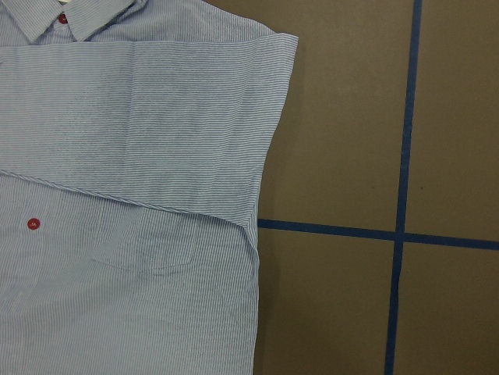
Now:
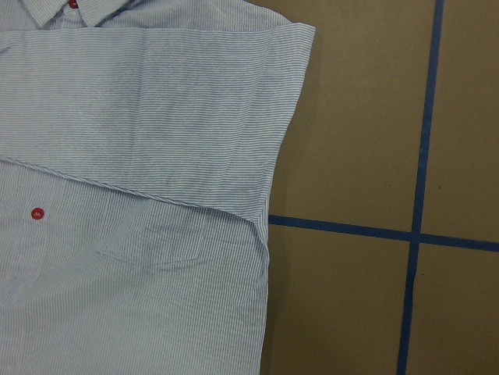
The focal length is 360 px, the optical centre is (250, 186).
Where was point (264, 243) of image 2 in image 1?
[254, 246]
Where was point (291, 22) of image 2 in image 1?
[275, 32]
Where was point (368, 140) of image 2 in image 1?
[352, 144]
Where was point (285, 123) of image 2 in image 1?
[271, 131]
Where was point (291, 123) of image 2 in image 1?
[277, 129]
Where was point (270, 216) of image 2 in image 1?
[260, 219]
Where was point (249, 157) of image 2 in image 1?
[237, 164]
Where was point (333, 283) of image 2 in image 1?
[321, 282]
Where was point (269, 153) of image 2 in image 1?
[256, 159]
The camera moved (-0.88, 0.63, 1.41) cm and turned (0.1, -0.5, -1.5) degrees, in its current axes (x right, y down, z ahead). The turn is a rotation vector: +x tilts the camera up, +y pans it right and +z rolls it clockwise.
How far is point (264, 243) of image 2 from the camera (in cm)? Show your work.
Same point in image 1: (254, 246)
Lens distortion: small
Corrected for the turn = (254, 246) rotated by (-0.1, 0.5, 1.5) degrees = (256, 247)
Disparity in x = 256 − 264 = -8 px, too small to triangulate
Depth by eye ≈ 37.2 cm
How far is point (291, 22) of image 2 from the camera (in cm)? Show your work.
Same point in image 1: (275, 32)
Lens distortion: small
Corrected for the turn = (275, 32) rotated by (-0.1, 0.5, 1.5) degrees = (282, 33)
Disparity in y = 33 − 22 = 11 px
Pixels from centre = 33 − 186 = -153 px
Depth = (focal length × move down − pixels from centre × move ahead) / disparity = (360 × 0.63 − (-153) × 1.41) / 11 = (226.8 − (-215.73)) / 11 = 442.53 / 11 = 40.2 cm
